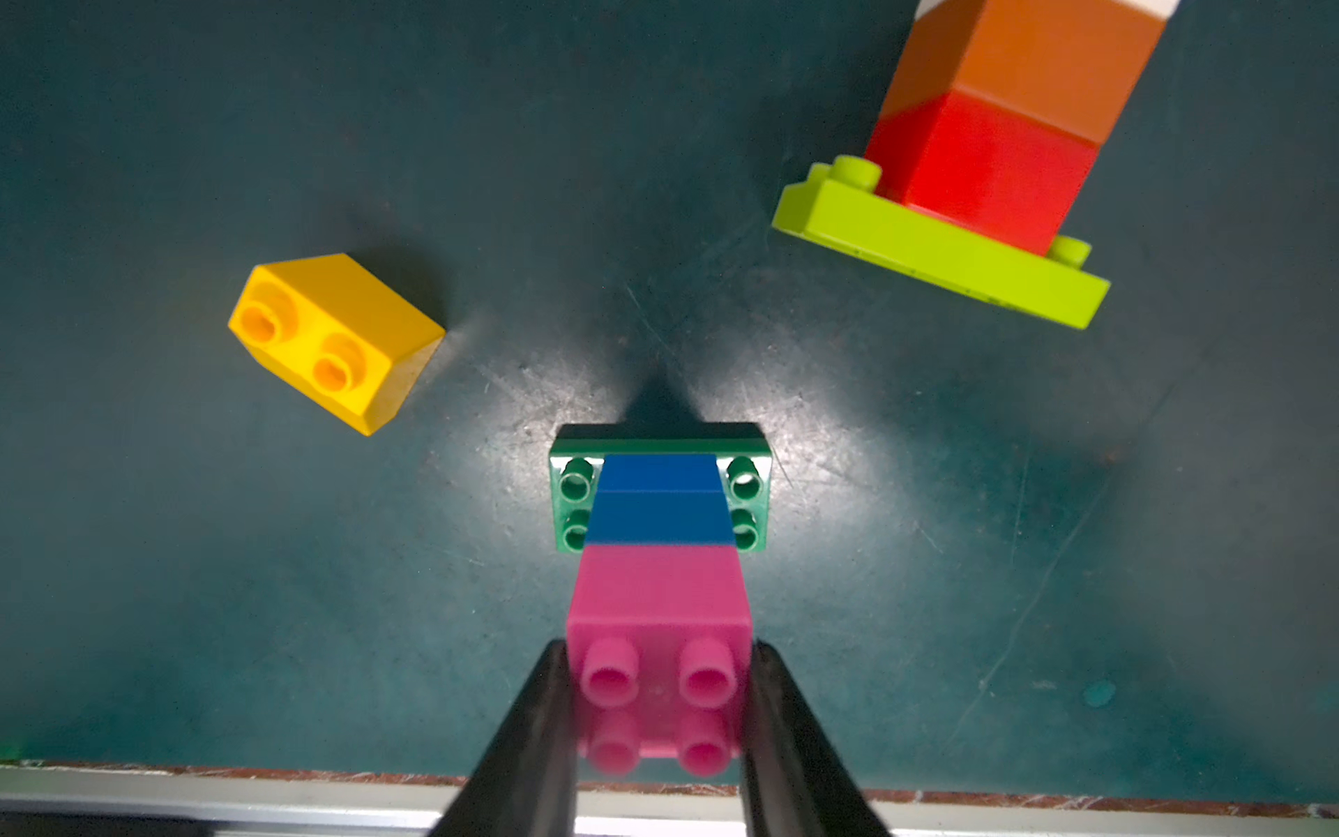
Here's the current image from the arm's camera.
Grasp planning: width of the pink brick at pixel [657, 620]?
3.1 centimeters
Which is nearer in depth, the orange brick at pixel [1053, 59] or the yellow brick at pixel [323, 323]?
The orange brick
